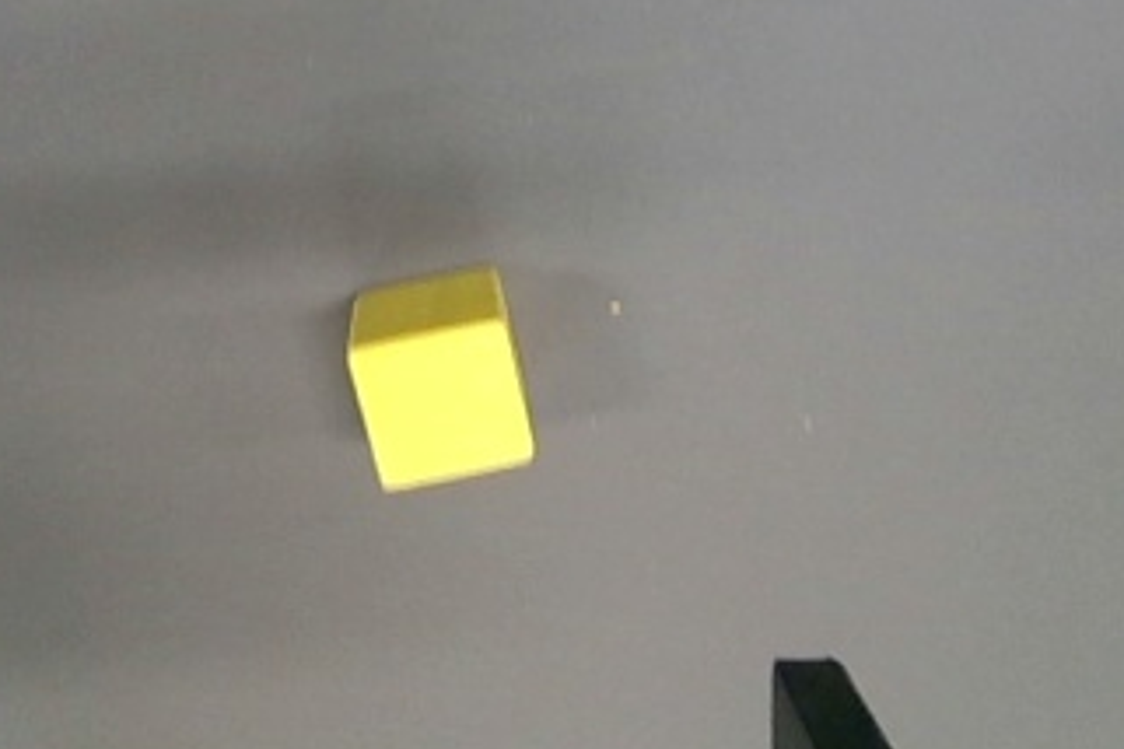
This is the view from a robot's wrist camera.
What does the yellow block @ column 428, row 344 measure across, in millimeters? approximately 50mm
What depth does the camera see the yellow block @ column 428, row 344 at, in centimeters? approximately 41.7cm
